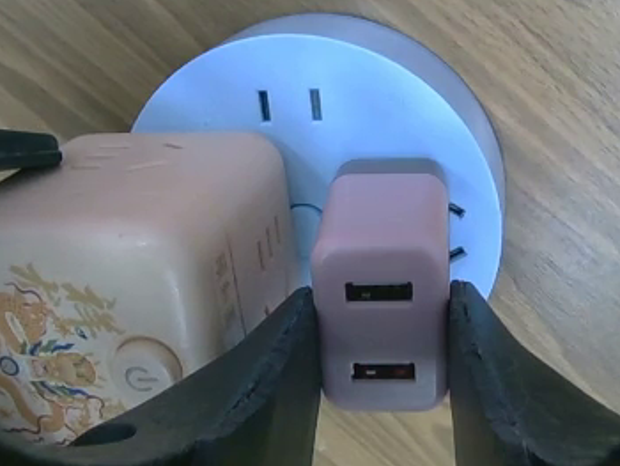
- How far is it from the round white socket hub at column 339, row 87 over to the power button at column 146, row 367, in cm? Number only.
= 7
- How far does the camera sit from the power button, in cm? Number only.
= 13
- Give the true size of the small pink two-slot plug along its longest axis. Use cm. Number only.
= 6
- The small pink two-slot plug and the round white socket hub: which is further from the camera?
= round white socket hub
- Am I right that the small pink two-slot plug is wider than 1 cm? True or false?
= true
